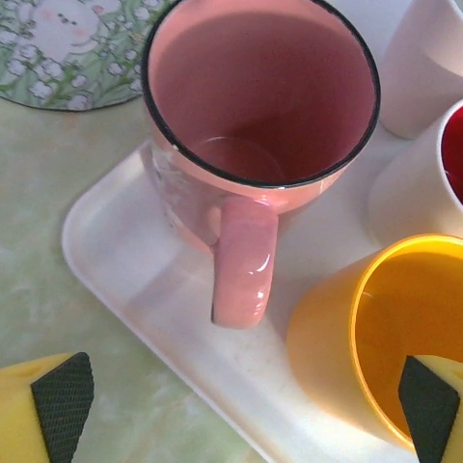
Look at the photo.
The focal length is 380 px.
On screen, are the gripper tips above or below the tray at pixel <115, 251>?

In the picture, the gripper tips are below the tray at pixel <115, 251>.

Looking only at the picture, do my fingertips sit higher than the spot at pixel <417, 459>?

Yes.

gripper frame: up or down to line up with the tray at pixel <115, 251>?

Go down.

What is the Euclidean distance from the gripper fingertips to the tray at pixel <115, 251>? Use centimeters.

15.0 cm from the fingertips.

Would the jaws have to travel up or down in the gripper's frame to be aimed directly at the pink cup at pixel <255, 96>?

You'd move up.

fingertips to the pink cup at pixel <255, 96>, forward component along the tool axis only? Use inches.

Still 5.5 in.

